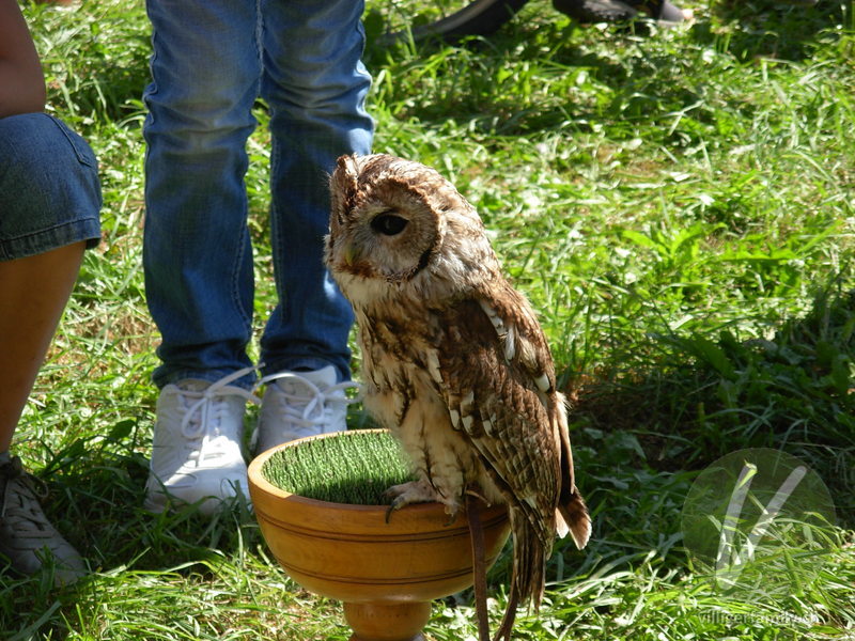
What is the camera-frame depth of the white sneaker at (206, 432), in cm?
410.3
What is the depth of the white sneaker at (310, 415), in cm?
413.3
